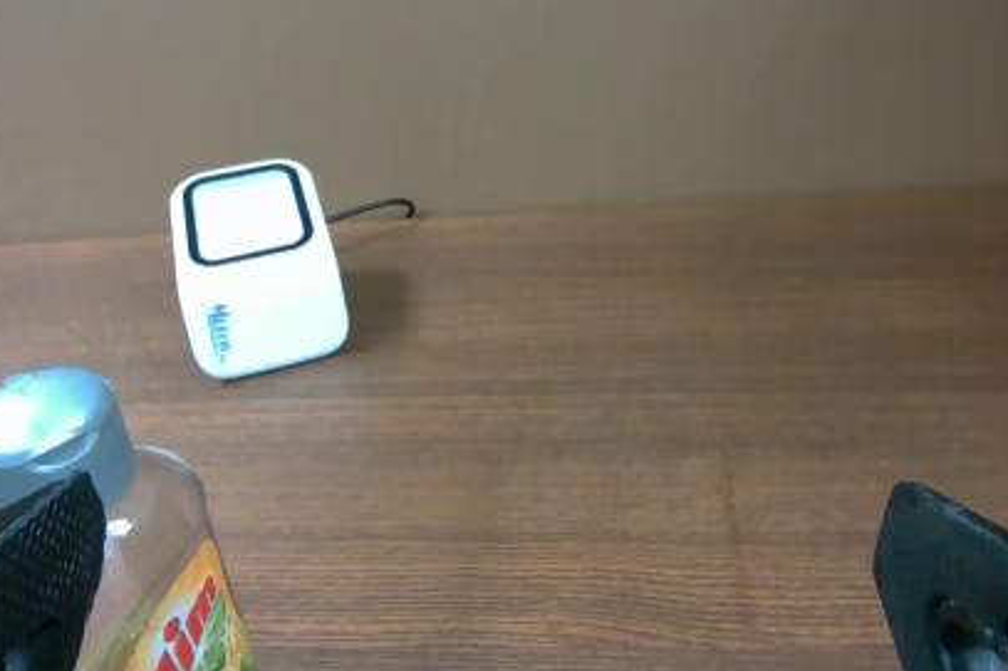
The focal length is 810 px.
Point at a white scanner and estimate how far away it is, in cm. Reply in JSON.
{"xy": [263, 305], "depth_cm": 44.9}
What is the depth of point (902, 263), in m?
0.51
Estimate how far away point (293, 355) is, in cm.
46.3
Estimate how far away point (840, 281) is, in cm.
49.4
